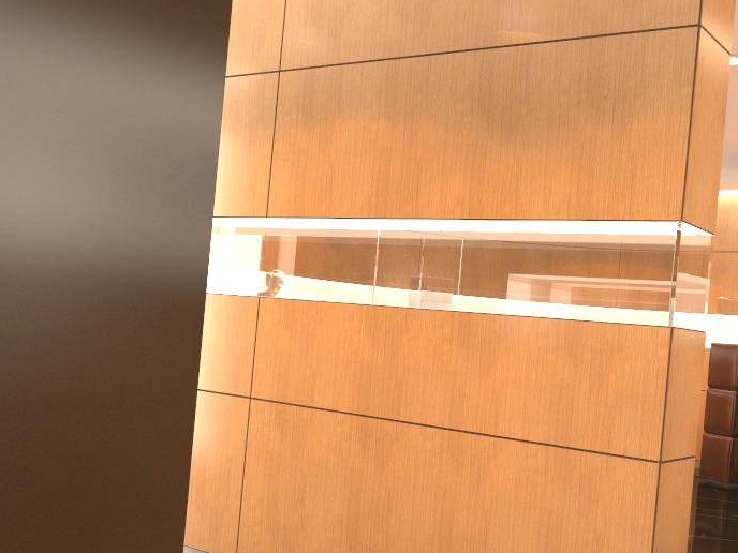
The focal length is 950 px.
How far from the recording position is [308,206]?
4708 mm

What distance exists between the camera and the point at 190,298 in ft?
2.62

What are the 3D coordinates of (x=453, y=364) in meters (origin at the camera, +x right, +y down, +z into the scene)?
(0.37, 0.39, 4.12)

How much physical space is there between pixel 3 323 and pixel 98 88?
19 cm

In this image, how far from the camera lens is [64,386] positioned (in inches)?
27.8

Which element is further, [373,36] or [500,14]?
[373,36]

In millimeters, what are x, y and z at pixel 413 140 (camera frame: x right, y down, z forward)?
(204, -615, 4362)

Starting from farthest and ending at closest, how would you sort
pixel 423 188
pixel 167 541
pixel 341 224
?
pixel 341 224
pixel 423 188
pixel 167 541

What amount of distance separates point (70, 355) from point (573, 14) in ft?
11.7

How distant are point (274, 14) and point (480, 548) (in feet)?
9.36

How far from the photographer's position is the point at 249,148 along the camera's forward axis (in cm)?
499

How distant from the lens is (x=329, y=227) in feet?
15.2

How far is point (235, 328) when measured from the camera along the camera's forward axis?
4933 mm

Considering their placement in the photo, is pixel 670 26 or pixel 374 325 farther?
pixel 374 325

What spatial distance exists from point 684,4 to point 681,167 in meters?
0.63

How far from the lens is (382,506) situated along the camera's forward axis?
4.27 meters

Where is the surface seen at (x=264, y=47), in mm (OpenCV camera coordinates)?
(-535, -1174, 4992)

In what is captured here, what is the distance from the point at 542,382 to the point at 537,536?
628 mm

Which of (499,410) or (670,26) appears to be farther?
(499,410)

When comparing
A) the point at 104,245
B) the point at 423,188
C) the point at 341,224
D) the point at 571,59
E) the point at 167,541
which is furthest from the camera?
the point at 341,224

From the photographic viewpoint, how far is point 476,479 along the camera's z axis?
399 centimetres

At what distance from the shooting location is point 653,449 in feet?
11.6

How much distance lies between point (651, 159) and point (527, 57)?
738 millimetres
